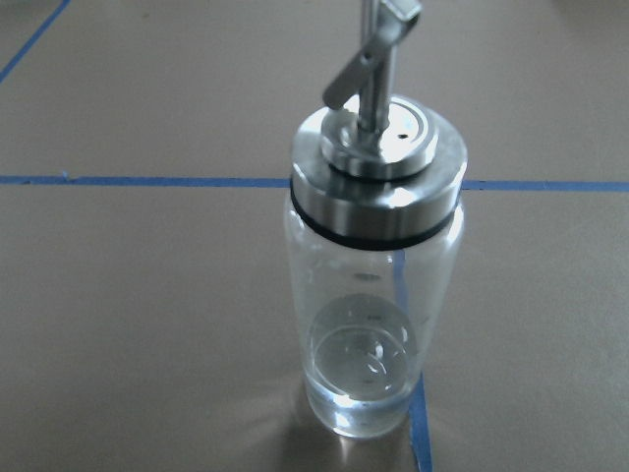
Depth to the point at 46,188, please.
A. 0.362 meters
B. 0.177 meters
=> A.
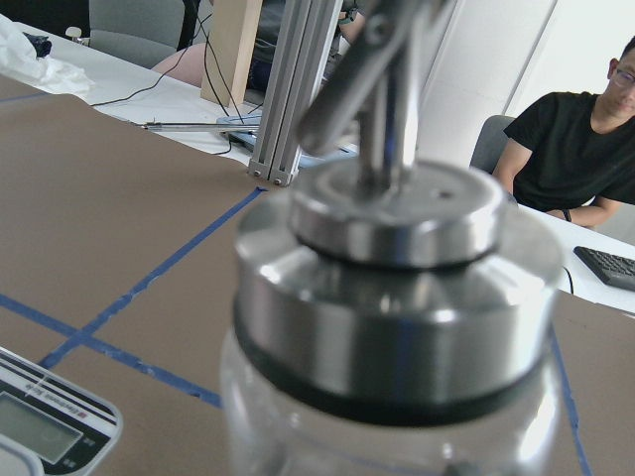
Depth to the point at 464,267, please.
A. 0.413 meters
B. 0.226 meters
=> B.
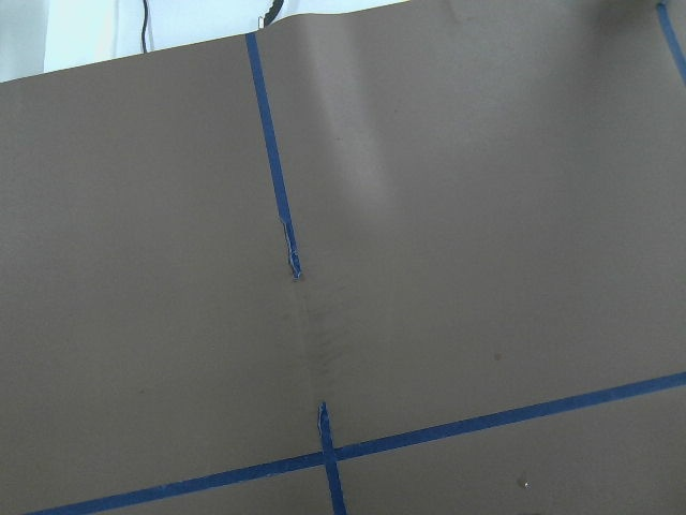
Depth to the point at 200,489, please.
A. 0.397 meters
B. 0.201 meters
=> A.
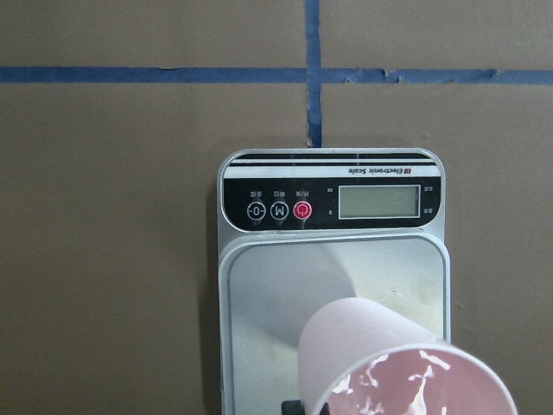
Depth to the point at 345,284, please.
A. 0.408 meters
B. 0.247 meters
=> B.
